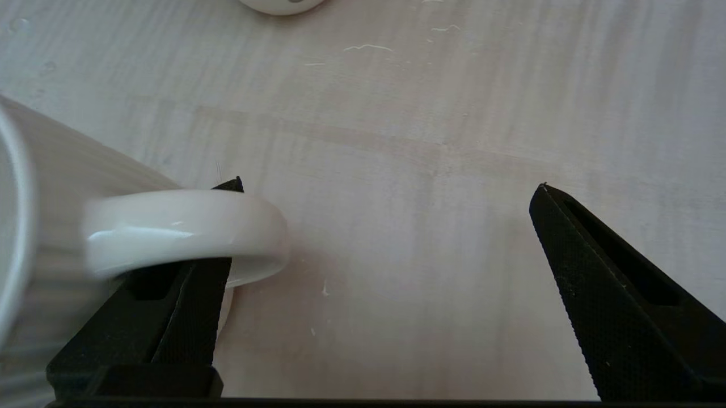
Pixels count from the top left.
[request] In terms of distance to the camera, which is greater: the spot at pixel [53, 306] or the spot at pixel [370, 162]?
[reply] the spot at pixel [370, 162]
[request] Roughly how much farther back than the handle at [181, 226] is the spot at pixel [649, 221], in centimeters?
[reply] 6.2 cm
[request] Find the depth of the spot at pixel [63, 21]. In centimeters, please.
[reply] 19.2 cm
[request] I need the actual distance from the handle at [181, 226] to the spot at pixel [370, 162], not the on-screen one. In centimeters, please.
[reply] 9.4 cm
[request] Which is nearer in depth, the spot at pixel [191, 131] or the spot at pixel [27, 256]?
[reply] the spot at pixel [27, 256]
